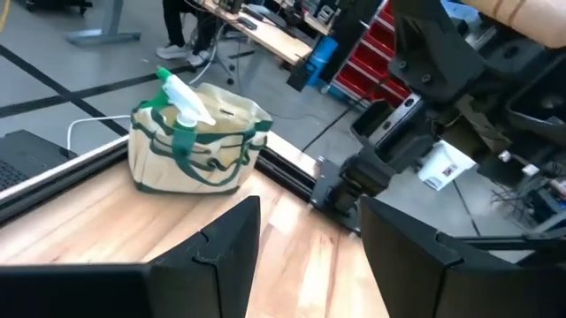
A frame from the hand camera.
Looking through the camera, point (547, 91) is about 0.152 meters away.
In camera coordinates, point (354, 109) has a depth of 4.313 meters.
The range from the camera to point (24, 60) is 1.733 meters.
